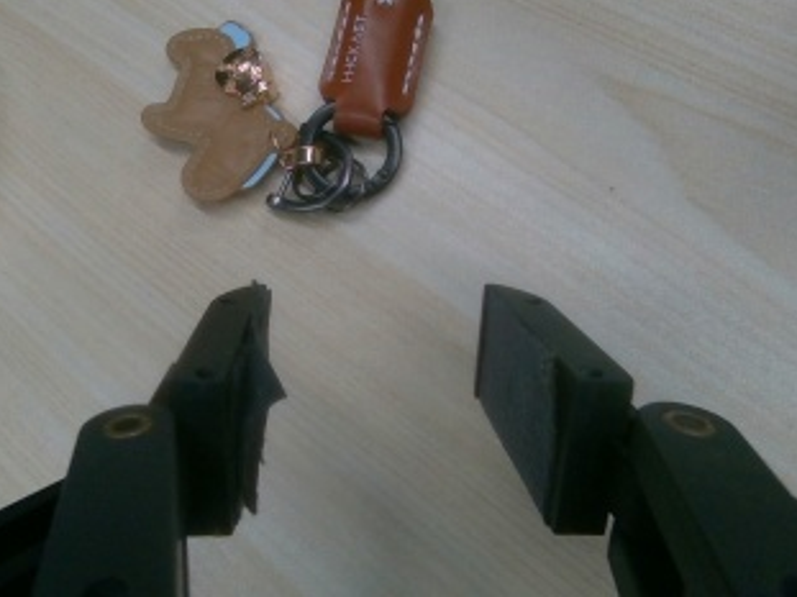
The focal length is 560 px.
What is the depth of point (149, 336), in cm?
16.0
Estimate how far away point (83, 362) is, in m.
0.165
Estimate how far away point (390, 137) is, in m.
0.145
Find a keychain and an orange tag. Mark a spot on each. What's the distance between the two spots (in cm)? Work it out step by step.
Keychain: at (219, 116), depth ≈ 16.0 cm
Orange tag: at (372, 65), depth ≈ 14.1 cm
Offset across the image ≈ 4.3 cm
Depth offset = 16.0 − 14.1 = 1.9 cm
Total distance = √(offset across the image² + depth offset²) = √(4.3² + 1.9²) = 4.7 cm
